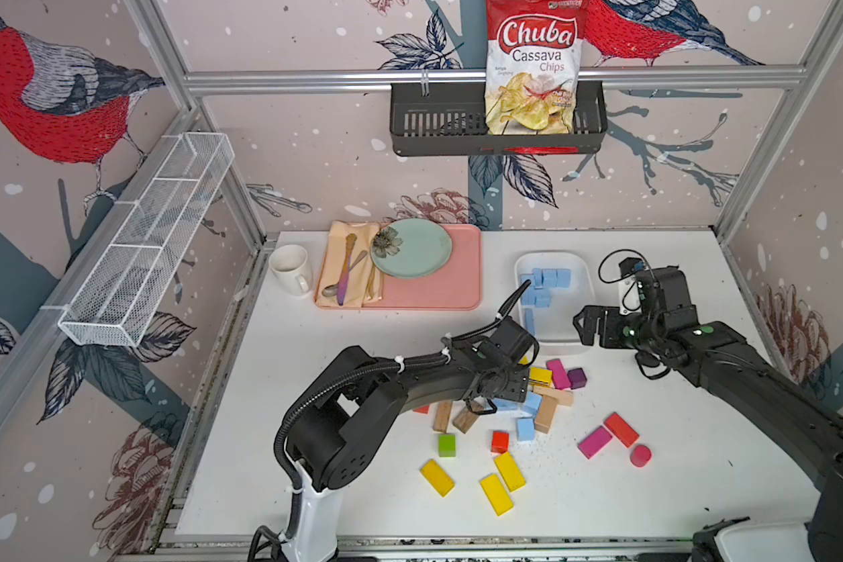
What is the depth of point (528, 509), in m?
0.818
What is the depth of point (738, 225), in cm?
121.4
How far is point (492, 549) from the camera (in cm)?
80.1
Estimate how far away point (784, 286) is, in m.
1.044
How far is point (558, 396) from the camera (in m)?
0.934
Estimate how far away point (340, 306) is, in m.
1.071
